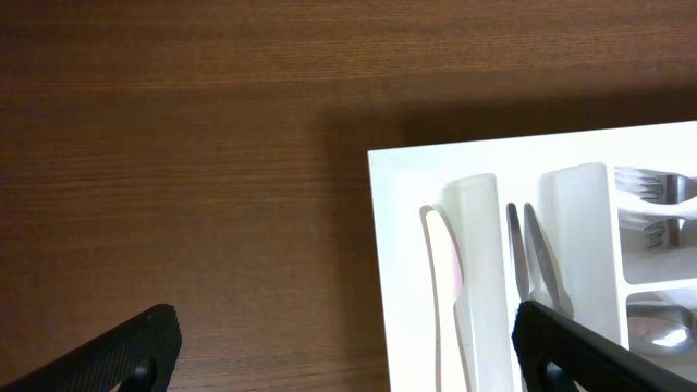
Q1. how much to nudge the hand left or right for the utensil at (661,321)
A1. That's 262 mm to the right.

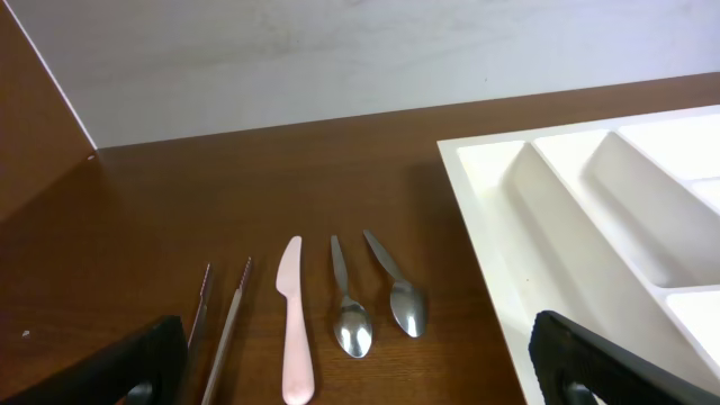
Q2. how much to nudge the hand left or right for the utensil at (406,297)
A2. That's 36 mm to the right.

